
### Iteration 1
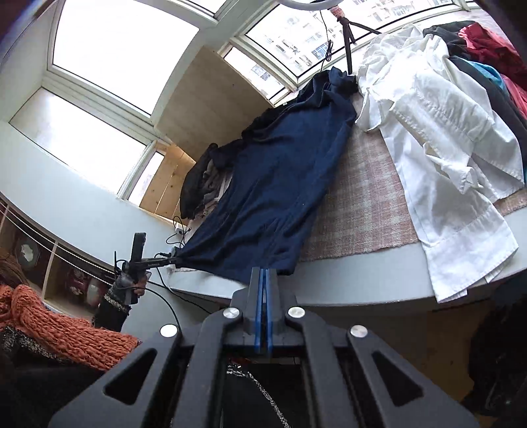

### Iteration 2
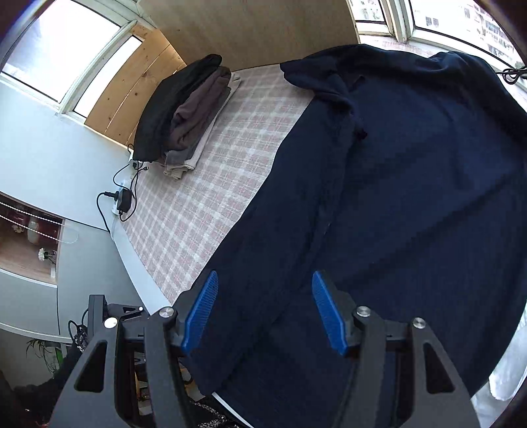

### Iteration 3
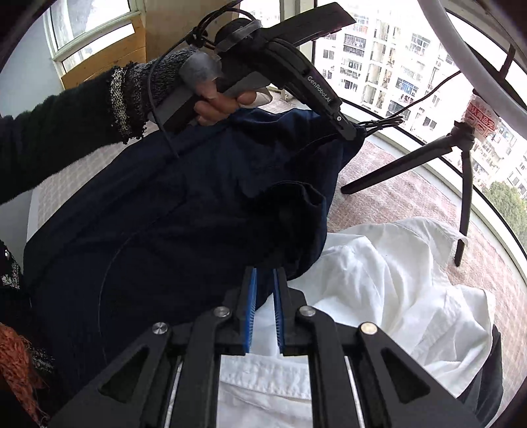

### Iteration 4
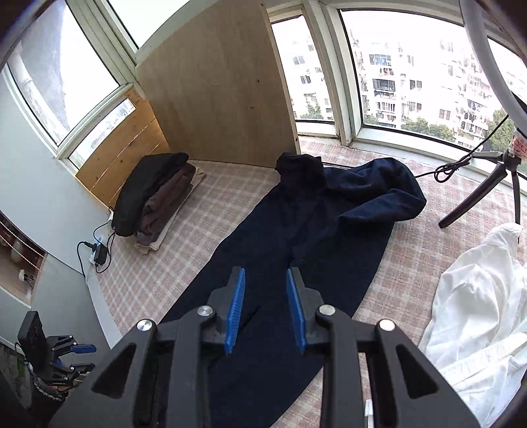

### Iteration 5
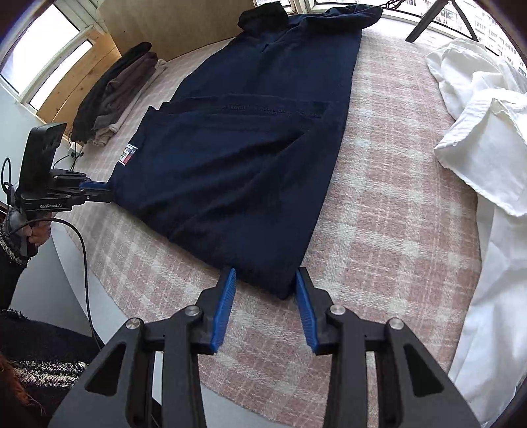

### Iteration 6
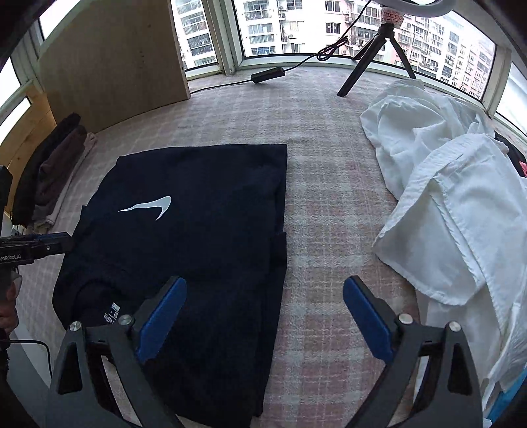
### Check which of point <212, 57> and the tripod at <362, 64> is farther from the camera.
point <212, 57>

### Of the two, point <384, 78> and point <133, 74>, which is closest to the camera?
point <133, 74>

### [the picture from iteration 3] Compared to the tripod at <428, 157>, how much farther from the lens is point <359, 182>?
3.1 inches

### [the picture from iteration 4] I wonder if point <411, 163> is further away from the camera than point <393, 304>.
yes

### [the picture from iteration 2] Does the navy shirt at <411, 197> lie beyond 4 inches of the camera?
yes

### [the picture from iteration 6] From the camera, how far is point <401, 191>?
6.8 inches

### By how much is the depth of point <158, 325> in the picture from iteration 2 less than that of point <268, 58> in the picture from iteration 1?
19.6 inches

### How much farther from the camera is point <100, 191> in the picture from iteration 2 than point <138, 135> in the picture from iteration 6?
8.1 inches

